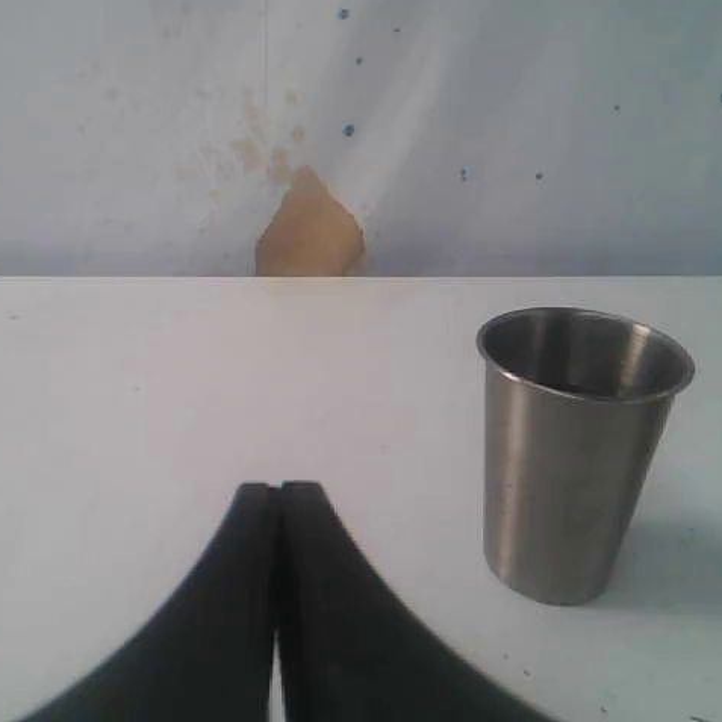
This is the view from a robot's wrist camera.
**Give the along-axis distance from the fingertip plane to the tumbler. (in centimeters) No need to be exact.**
17 cm

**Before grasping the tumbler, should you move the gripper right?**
yes

